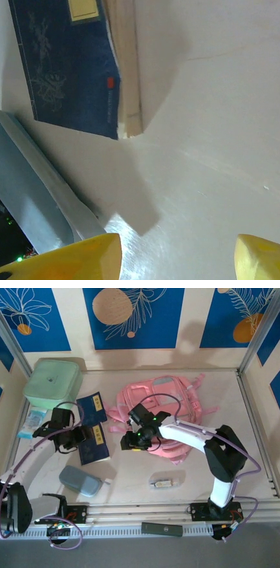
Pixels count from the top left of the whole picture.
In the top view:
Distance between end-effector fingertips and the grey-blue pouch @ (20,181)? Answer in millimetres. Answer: 208 millimetres
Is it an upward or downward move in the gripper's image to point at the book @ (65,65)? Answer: up
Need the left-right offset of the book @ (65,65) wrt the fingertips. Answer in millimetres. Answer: left 87 millimetres
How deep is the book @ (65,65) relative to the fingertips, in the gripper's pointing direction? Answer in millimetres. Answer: 135 millimetres
